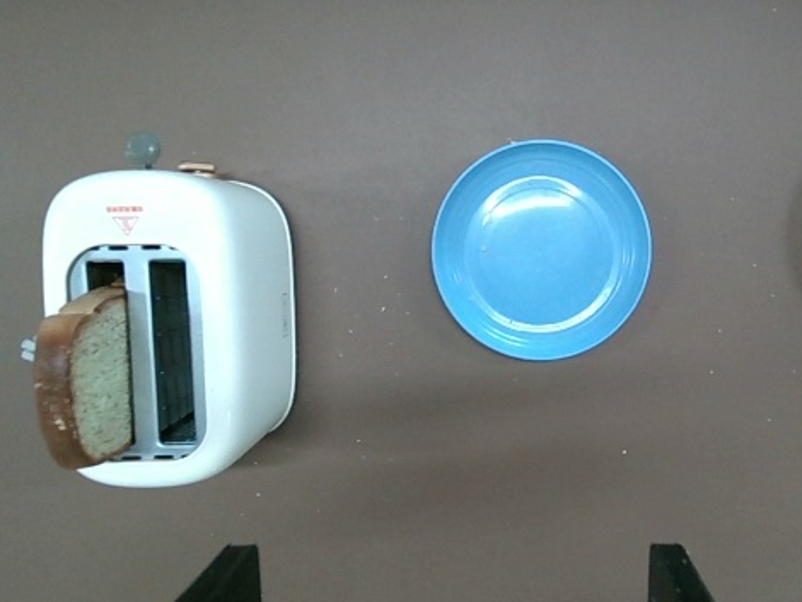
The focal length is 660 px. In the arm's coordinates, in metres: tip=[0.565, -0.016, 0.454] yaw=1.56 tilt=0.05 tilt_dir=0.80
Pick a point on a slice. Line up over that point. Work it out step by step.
Slice: pixel (81, 343)
Spot straight below the gripper: (469, 317)
Offset right in the picture: about -0.231 m
Offset up in the picture: about 0.018 m (measured in the arm's xy plane; from this camera angle, the point appears below the landing spot)
Picture right, in the arm's axes = (cos(yaw), sin(yaw)) = (cos(1.56), sin(1.56)) = (0.011, 1.000)
Picture up, in the arm's axes = (-sin(yaw), cos(yaw)) = (-1.000, 0.011)
Move = offset right * picture right + offset up * picture up = -0.231 * (0.011, 1.000) + 0.018 * (-1.000, 0.011) = (-0.021, -0.231) m
Goal = tip + move = (0.565, -0.016) + (-0.021, -0.231) = (0.544, -0.247) m
Distance to move = sqrt((-0.021)^2 + (-0.231)^2) = 0.232 m
Lined up to begin with (within 0.02 m)? 0.232 >= 0.02, so no
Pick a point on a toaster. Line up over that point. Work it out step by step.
Toaster: pixel (195, 241)
Spot straight below the gripper: (469, 317)
Offset right in the picture: about -0.183 m
Offset up in the picture: about 0.076 m
Picture right, in the arm's axes = (cos(yaw), sin(yaw)) = (cos(1.56), sin(1.56)) = (0.011, 1.000)
Picture up, in the arm's axes = (-sin(yaw), cos(yaw)) = (-1.000, 0.011)
Move = offset right * picture right + offset up * picture up = -0.183 * (0.011, 1.000) + 0.076 * (-1.000, 0.011) = (-0.078, -0.182) m
Goal = tip + move = (0.565, -0.016) + (-0.078, -0.182) = (0.487, -0.198) m
Distance to move = sqrt((-0.078)^2 + (-0.182)^2) = 0.198 m
Lined up to begin with (within 0.02 m)? 0.198 >= 0.02, so no
